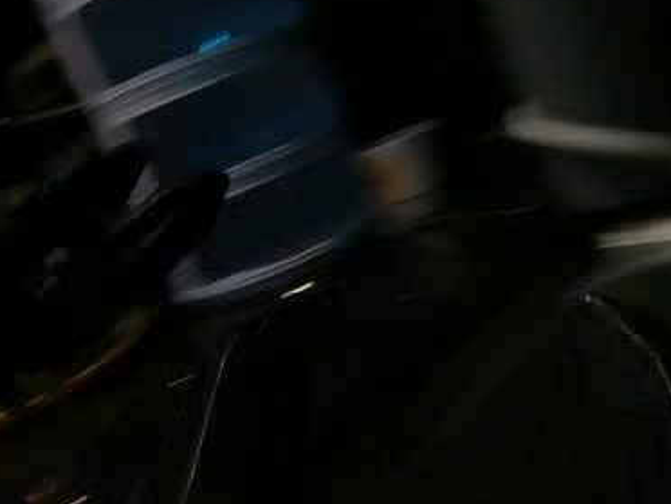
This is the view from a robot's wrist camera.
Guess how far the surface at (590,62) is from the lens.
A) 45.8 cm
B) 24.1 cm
A) 45.8 cm
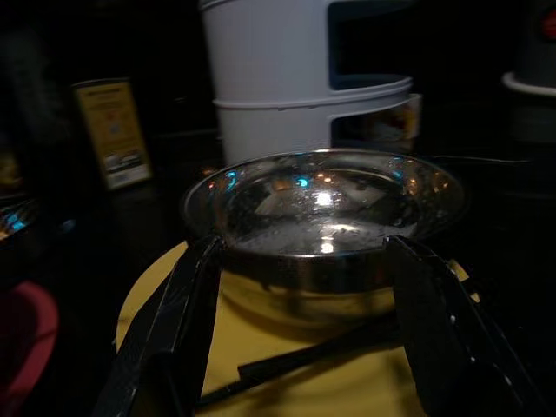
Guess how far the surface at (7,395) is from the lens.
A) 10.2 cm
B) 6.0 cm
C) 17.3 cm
C) 17.3 cm
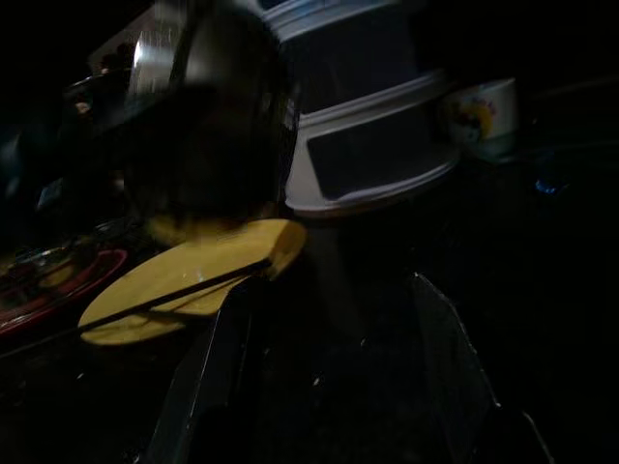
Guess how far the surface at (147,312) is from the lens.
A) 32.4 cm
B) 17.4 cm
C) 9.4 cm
A) 32.4 cm
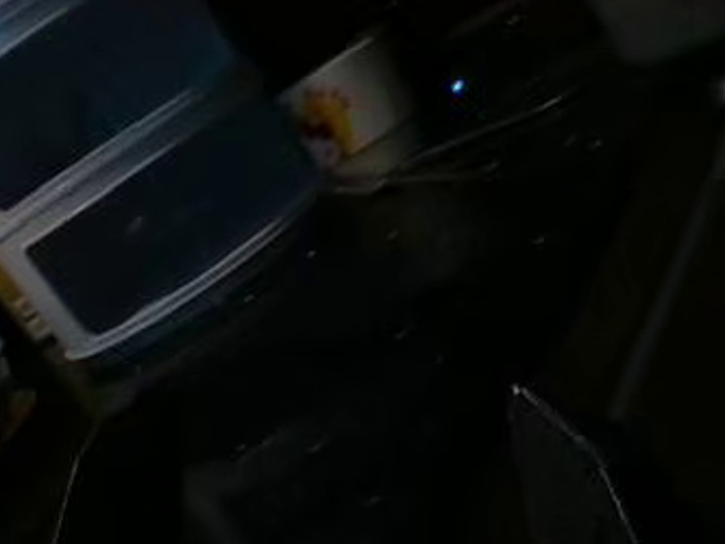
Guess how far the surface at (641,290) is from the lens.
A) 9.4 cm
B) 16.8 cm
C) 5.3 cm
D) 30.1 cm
D) 30.1 cm
